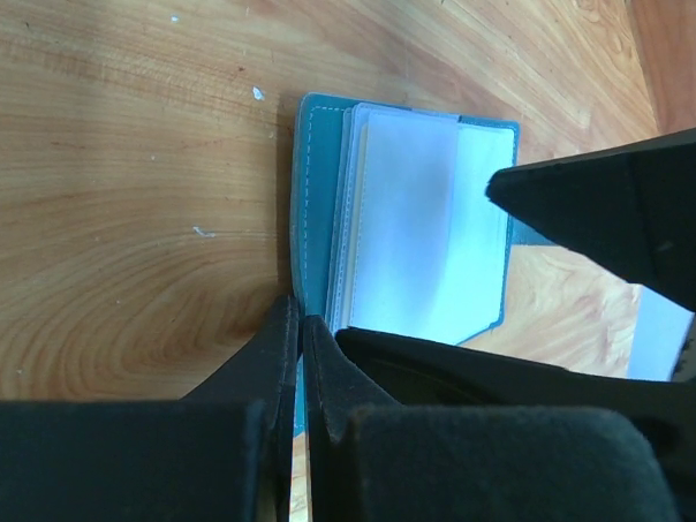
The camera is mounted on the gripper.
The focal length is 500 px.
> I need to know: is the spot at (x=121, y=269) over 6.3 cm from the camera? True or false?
true
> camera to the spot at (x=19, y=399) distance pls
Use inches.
3.7 in
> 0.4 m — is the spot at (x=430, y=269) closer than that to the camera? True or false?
true
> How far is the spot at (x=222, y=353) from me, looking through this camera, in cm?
13.5 cm
